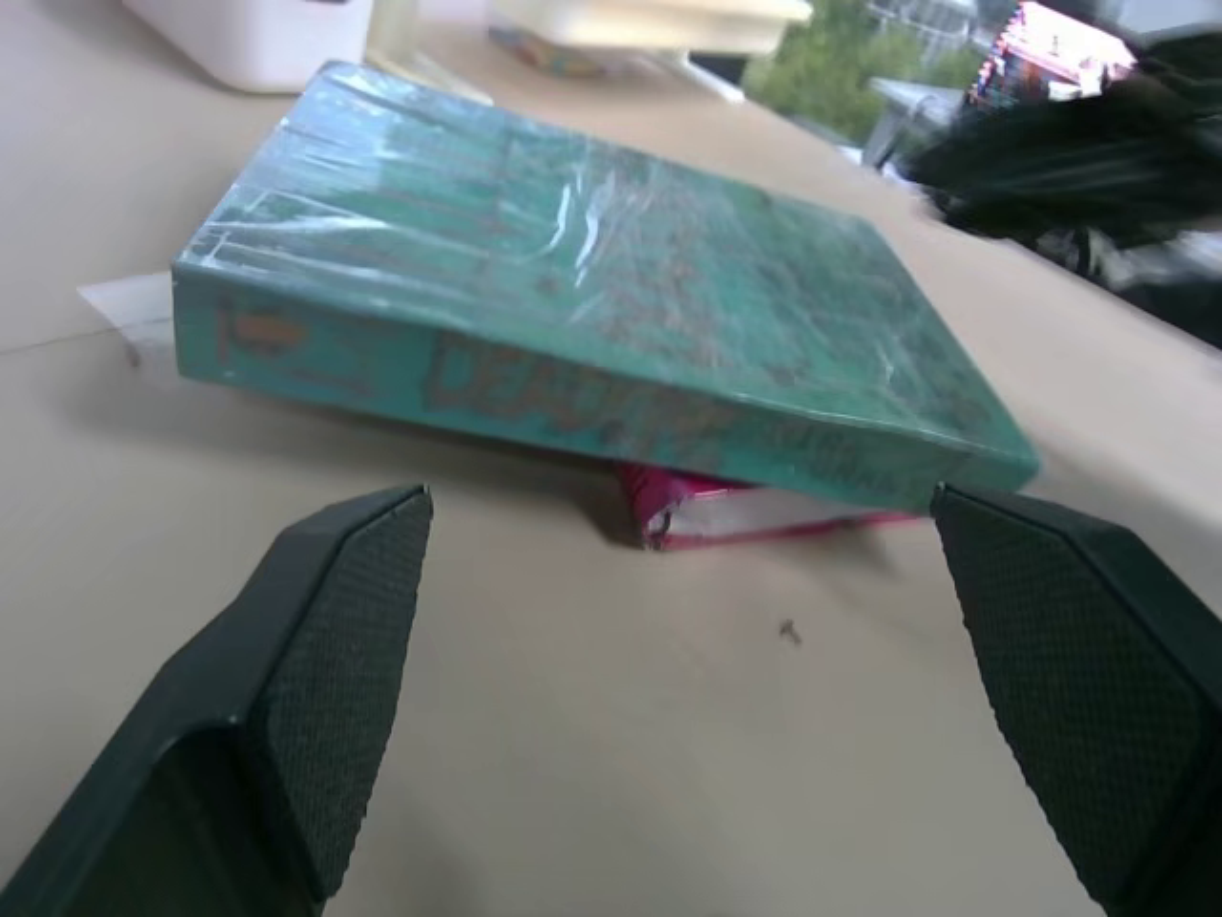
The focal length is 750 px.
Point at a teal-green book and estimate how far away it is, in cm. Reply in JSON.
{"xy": [426, 256], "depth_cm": 19.5}
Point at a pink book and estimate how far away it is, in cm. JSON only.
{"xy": [680, 511], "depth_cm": 22.2}
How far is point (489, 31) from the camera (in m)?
0.607
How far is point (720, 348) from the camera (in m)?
0.210
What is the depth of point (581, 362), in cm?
18.6
